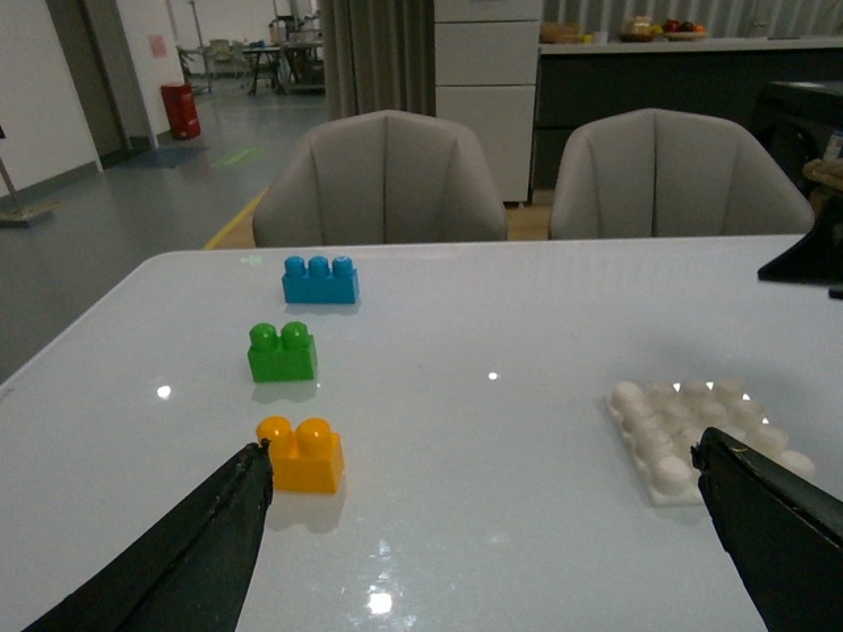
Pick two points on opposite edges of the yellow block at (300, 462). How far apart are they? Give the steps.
Actual span ~ 5.7 cm
Edge pixels: (300, 423), (300, 493)
Apparent span = 493 - 423 = 70 px
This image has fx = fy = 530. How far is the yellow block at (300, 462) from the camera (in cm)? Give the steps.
Depth = focal length * actual span / apparent span = 530 * 5.7 / 70 = 43.2 cm
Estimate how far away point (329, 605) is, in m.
0.339
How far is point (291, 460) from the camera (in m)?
0.403
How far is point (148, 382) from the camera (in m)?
0.563
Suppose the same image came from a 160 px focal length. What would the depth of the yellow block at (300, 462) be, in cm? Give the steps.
Depth = focal length * actual span / apparent span = 160 * 5.7 / 70 = 13.0 cm
